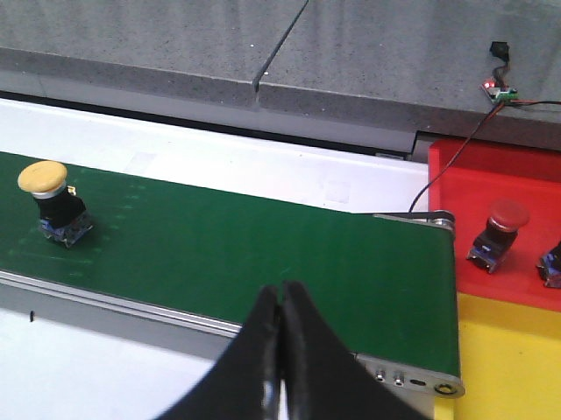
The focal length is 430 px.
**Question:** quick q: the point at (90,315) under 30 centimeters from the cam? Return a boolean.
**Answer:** False

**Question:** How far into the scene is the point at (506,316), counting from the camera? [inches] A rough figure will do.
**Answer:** About 16 inches.

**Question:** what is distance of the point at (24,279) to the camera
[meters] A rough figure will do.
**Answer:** About 0.38 meters.

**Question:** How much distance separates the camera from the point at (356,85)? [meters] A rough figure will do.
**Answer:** About 0.57 meters.

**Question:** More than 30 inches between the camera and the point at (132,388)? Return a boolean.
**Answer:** False

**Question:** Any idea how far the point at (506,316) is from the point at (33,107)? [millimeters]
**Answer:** About 718 millimeters.

